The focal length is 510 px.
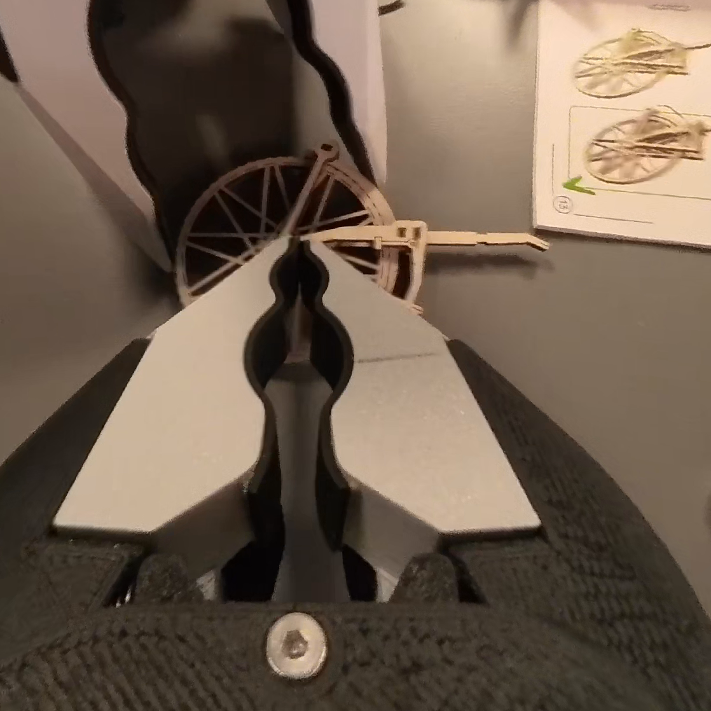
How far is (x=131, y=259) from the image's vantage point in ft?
0.514

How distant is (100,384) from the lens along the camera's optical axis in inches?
3.28

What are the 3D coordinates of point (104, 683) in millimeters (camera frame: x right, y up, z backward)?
(-24, -30, -50)

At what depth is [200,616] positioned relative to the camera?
0.055m

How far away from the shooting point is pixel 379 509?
72 millimetres

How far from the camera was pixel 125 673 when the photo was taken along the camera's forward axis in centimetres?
5.0

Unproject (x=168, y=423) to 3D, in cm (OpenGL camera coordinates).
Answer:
(-3.0, -1.0, -7.8)

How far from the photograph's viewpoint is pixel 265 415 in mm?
81

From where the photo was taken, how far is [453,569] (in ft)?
0.216

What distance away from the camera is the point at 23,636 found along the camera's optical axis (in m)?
0.055

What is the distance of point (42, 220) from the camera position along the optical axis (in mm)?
156
